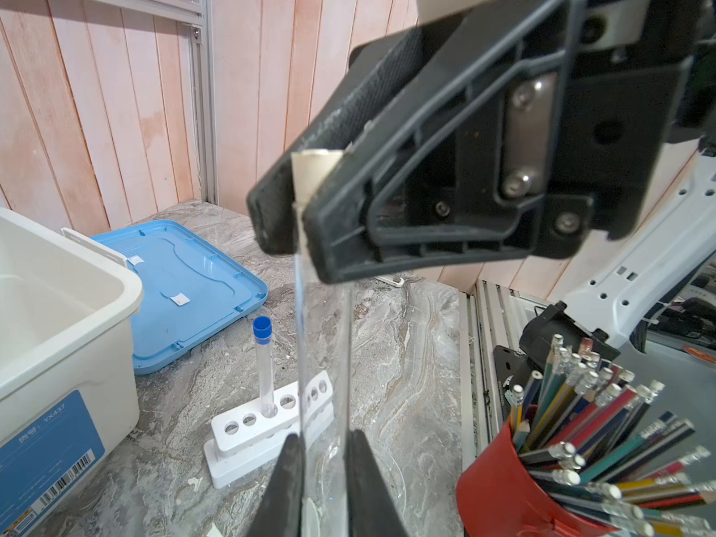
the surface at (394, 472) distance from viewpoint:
34 cm
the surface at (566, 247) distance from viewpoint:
10 cm
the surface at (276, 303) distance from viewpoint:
51 cm
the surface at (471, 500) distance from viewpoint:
31 cm
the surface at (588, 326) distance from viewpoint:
38 cm
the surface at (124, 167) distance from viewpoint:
56 cm
